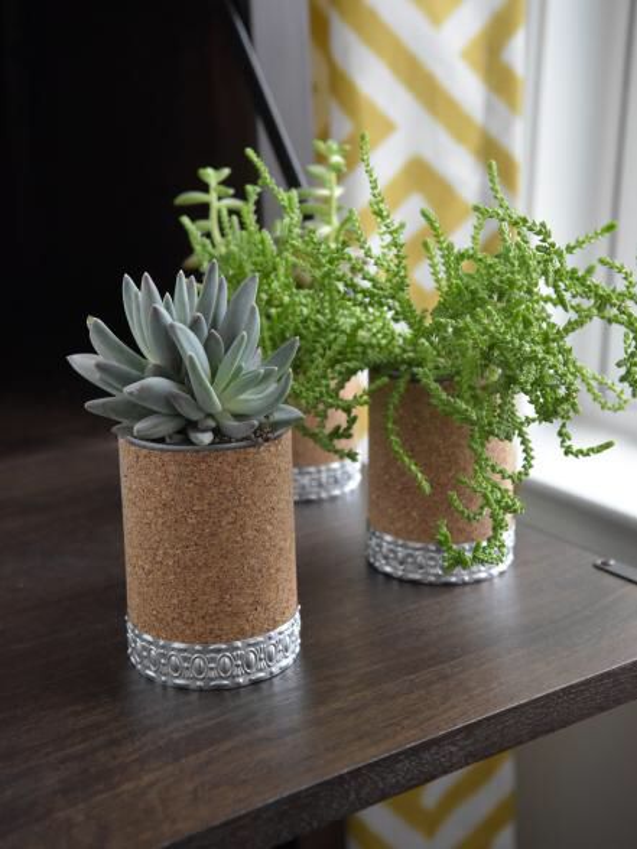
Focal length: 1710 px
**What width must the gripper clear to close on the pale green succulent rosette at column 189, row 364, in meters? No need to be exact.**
approximately 0.10 meters

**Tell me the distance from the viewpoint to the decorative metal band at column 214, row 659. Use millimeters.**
approximately 769 millimeters

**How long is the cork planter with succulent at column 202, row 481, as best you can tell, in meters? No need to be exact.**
approximately 0.18 meters

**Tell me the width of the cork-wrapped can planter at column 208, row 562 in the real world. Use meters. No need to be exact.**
approximately 0.07 meters

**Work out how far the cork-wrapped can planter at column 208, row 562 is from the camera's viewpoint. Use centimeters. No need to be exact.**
approximately 76 centimeters

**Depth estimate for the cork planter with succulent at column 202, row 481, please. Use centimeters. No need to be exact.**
approximately 75 centimeters

